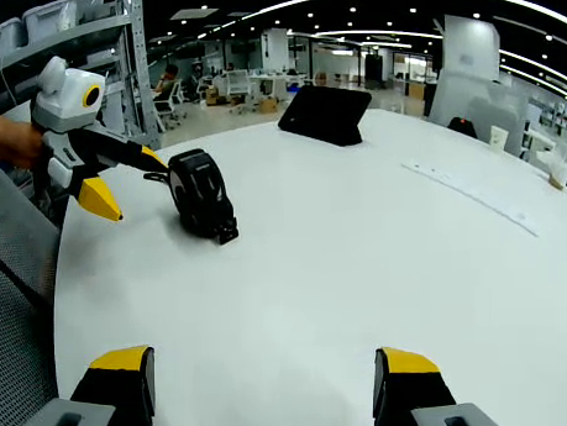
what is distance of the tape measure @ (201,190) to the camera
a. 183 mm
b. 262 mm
b. 262 mm

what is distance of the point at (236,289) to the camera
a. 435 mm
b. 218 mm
b. 218 mm

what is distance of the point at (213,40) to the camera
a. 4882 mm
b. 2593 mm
a. 4882 mm

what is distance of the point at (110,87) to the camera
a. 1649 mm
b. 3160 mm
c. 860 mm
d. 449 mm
c. 860 mm

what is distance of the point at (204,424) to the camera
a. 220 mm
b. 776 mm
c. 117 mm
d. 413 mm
c. 117 mm

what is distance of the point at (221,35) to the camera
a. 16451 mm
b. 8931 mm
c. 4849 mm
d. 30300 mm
c. 4849 mm

